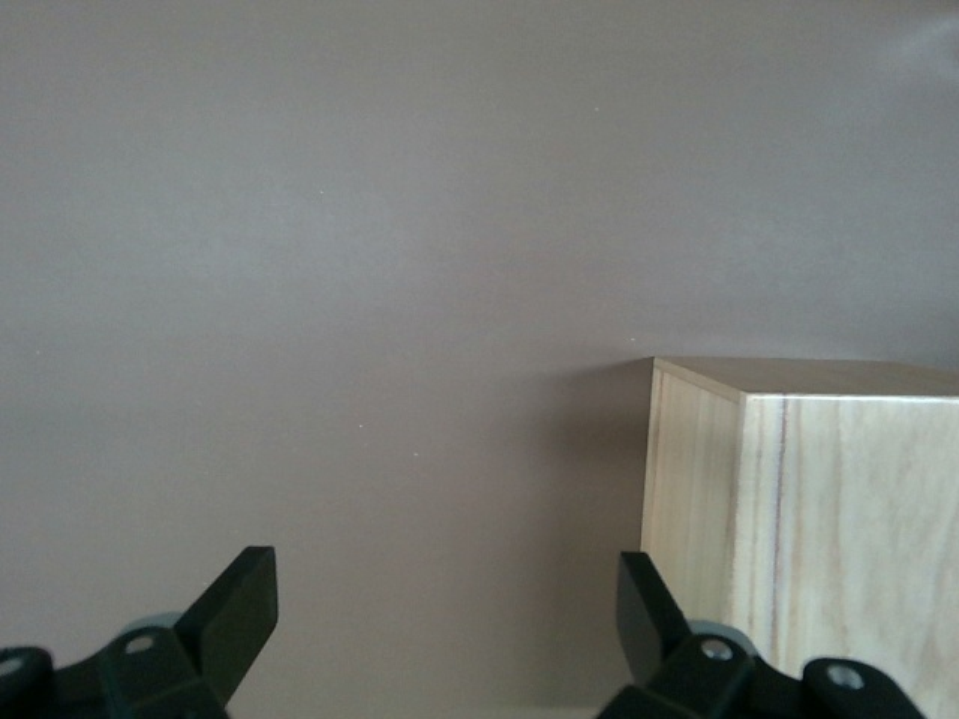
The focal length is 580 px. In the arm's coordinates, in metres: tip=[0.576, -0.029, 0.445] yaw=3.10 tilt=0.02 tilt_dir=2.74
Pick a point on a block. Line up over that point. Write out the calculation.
Block: at (800, 495)
Going straight down, the gripper lands at: (468, 385)
Error right in the image: about 0.241 m
Error up in the image: about -0.058 m
Image right, in the arm's axes = (cos(yaw), sin(yaw)) = (cos(3.10), sin(3.10)) = (-0.999, 0.042)
Image up, in the arm's axes = (-sin(yaw), cos(yaw)) = (-0.042, -0.999)
Move = error right * image right + error up * image up = 0.241 * (-0.999, 0.042) + (-0.058) * (-0.042, -0.999) = (-0.238, 0.068) m
Target = tip + move = (0.576, -0.029) + (-0.238, 0.068) = (0.338, 0.039) m
Distance to move = sqrt((-0.238)^2 + 0.068^2) = 0.248 m
Lined up already (within 0.02 m)? 0.248 >= 0.02, so no
